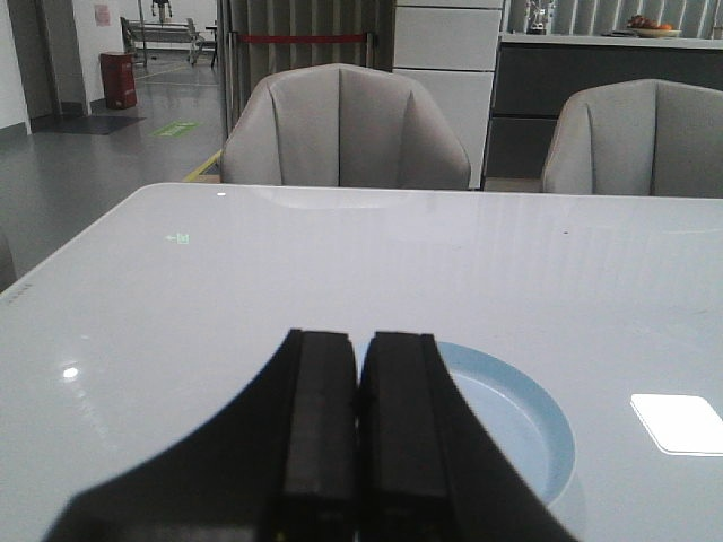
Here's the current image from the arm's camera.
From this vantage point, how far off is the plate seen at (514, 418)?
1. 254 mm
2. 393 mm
2. 393 mm
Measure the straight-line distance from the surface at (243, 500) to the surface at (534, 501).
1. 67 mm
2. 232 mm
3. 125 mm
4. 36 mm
4. 36 mm
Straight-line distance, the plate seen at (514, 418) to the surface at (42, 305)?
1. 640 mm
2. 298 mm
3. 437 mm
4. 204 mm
3. 437 mm
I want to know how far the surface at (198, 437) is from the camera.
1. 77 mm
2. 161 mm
1. 77 mm
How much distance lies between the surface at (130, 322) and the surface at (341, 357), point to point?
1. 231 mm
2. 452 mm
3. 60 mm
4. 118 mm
2. 452 mm
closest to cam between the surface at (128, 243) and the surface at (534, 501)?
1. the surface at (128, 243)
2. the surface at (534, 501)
2. the surface at (534, 501)
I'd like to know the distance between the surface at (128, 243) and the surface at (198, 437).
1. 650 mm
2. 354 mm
1. 650 mm
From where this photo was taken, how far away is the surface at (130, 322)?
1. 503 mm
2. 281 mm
1. 503 mm
